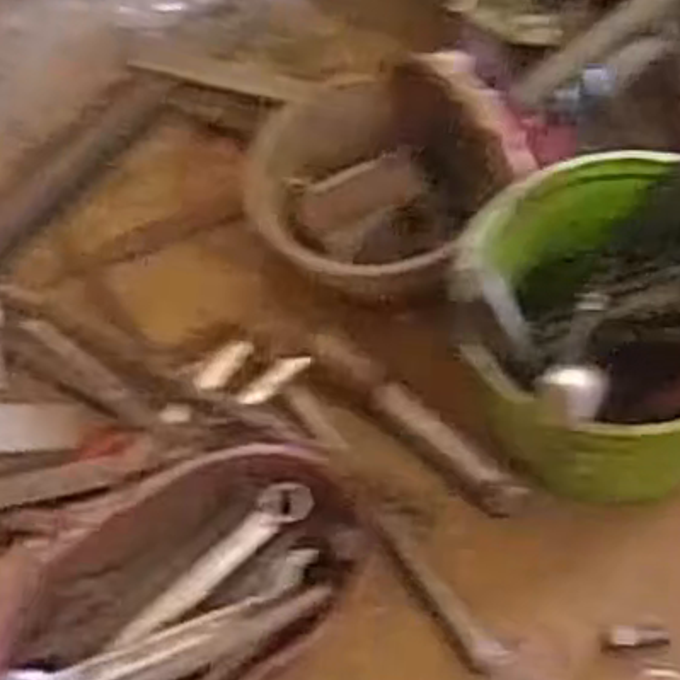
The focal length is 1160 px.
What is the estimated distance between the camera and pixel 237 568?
0.601 meters

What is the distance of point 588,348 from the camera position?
0.581m

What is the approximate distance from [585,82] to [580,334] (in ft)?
0.735

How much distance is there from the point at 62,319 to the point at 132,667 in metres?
0.214

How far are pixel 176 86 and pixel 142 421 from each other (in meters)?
0.235

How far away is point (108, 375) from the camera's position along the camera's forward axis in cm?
67.7

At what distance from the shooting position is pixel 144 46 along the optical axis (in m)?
0.802

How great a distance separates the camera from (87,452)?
0.659 m

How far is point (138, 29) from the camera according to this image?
80.8 centimetres

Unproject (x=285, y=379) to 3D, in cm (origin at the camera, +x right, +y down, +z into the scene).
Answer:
(-3.1, 2.2, 65.8)

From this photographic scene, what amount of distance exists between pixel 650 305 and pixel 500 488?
0.431ft

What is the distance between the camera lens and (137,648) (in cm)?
58.4

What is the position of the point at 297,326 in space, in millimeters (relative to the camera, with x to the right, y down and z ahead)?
(-25, -8, 679)

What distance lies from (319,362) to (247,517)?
106mm

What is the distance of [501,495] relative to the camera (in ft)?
2.047

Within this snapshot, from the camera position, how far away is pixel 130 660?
1.904 feet

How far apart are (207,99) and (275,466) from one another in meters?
0.268

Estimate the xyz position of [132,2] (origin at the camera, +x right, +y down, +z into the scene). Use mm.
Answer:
(-148, -240, 810)
